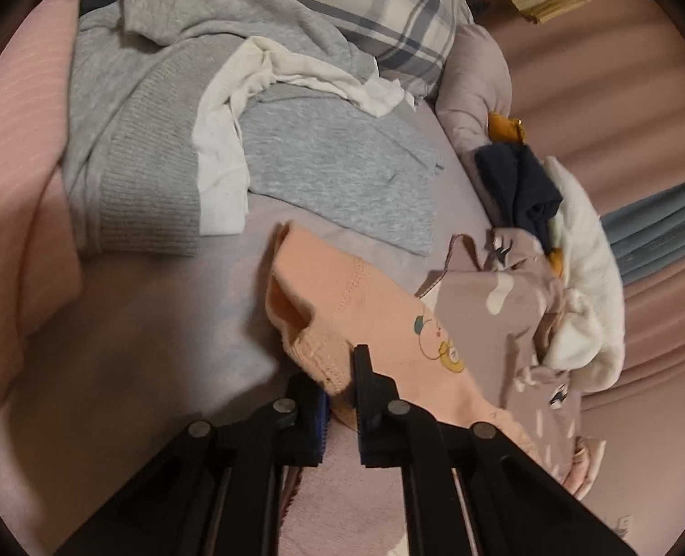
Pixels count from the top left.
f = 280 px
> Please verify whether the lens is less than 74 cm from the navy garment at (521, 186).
Yes.
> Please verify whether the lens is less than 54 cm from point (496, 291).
Yes.
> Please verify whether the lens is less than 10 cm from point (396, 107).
No.
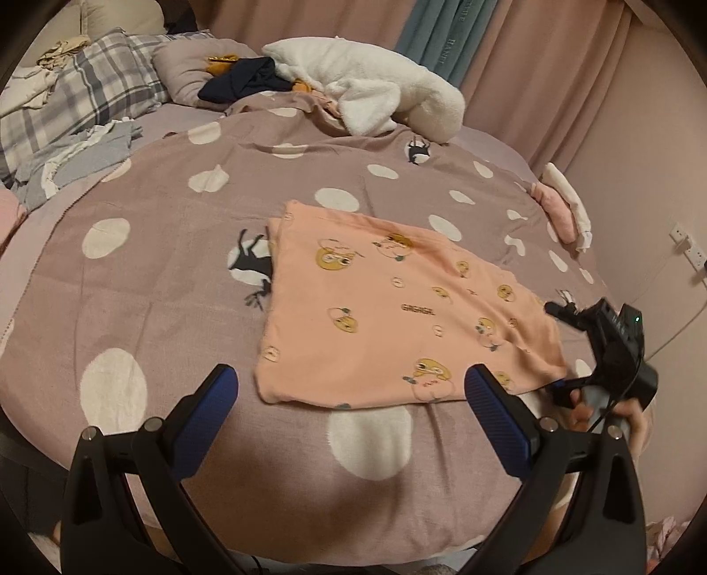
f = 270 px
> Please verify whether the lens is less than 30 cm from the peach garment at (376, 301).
Yes.
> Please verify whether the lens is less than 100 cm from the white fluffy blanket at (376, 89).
Yes.
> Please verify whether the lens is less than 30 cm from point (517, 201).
No.
